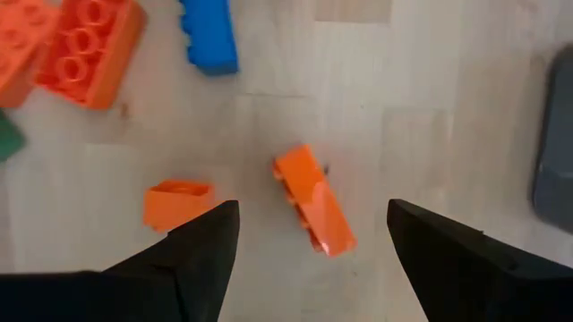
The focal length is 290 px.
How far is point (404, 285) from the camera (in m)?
0.200
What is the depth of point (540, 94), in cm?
18.8
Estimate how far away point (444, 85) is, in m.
0.185
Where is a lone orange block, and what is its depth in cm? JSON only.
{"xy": [312, 201], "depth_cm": 15.6}
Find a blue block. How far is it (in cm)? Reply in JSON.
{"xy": [208, 36], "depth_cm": 14.3}
